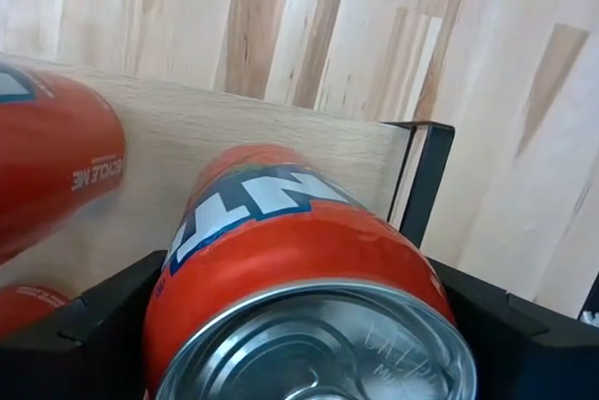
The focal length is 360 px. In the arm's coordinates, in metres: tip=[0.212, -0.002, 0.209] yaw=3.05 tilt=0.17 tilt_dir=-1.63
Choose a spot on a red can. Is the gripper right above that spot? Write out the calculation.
Red can: at (13, 307)
Spot straight below the gripper: (284, 268)
Gap right in the picture ≈ -0.122 m
Gap up in the picture ≈ -0.038 m
Picture right, in the arm's axes = (cos(yaw), sin(yaw)) = (cos(3.05), sin(3.05)) = (-0.996, 0.091)
Picture up, in the arm's axes = (-sin(yaw), cos(yaw)) = (-0.091, -0.996)
Move = gap right × picture right + gap up × picture up = -0.122 × (-0.996, 0.091) + (-0.038) × (-0.091, -0.996) = (0.125, 0.027) m
Target = tip + move = (0.212, -0.002) + (0.125, 0.027) = (0.337, 0.025) m
Length of the move = √(0.125² + 0.027²) = 0.128 m
Lined up (within 0.02 m)? 0.128 ≥ 0.02, so no
